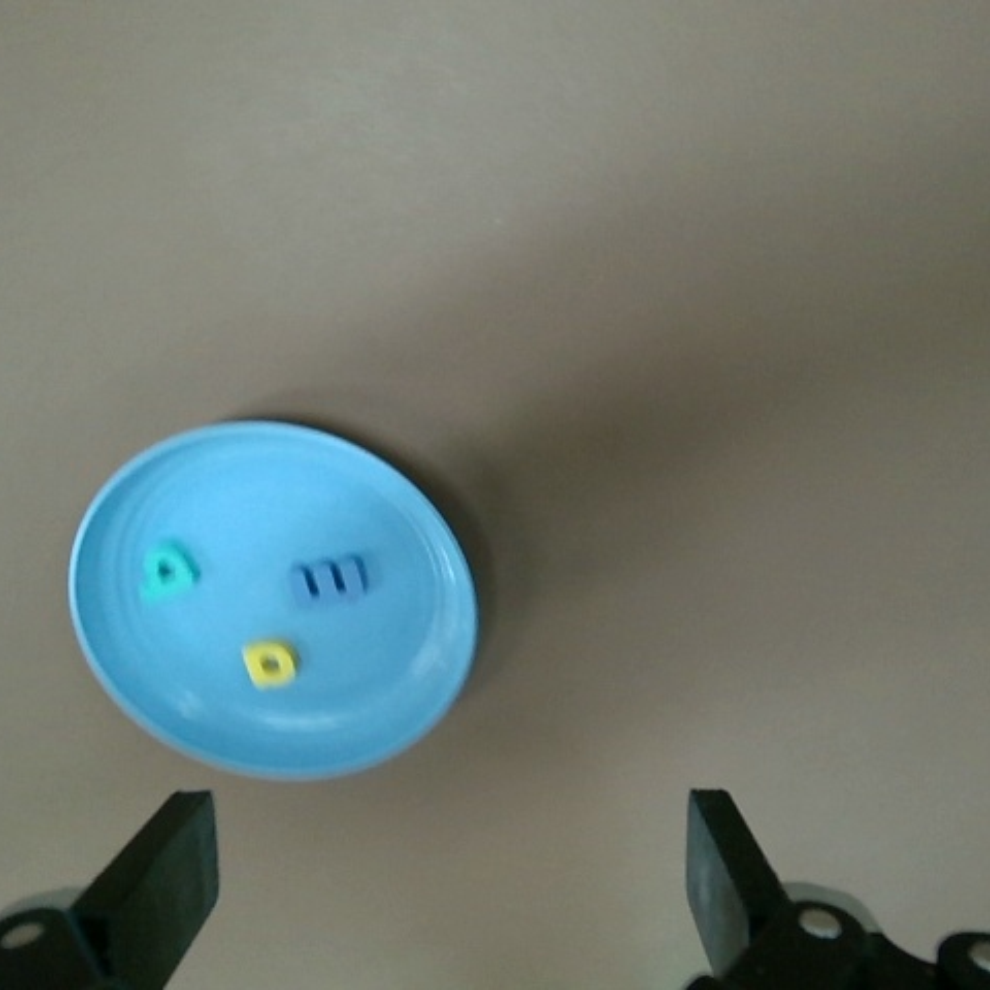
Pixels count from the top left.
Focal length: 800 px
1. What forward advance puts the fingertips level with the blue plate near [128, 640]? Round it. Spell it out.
twenty-four centimetres
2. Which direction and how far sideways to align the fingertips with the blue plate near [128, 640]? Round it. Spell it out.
eighteen centimetres left
